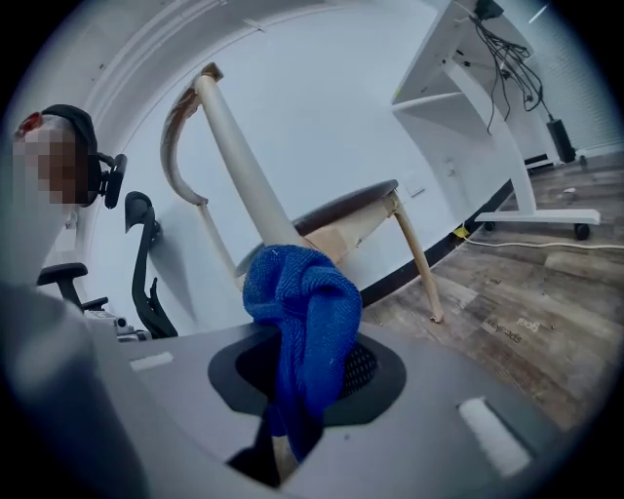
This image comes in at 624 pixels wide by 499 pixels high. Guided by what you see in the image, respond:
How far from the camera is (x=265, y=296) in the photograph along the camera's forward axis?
8.4 centimetres

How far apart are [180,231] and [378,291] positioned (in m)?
1.08

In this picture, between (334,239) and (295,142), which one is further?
(295,142)

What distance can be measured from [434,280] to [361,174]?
1.727 ft

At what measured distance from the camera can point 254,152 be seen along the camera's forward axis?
1.960ft

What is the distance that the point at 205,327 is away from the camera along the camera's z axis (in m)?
0.74

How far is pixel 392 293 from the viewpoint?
0.59m

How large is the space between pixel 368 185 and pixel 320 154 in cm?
24.4

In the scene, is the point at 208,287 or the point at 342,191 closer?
the point at 342,191

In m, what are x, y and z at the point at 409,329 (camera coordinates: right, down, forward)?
(0.302, 0.253, 0.369)

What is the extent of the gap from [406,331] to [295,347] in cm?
46.8

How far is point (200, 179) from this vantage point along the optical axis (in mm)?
634

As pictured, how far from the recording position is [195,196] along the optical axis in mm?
330

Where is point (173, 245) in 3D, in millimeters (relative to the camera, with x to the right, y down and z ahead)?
(-832, -13, 701)

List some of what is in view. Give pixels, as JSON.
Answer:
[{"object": "cloth", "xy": [301, 312]}, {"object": "leg", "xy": [244, 156]}]

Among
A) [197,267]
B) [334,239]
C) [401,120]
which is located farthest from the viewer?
[197,267]

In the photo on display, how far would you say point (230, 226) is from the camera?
0.64m

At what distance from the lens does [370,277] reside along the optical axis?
0.60 meters
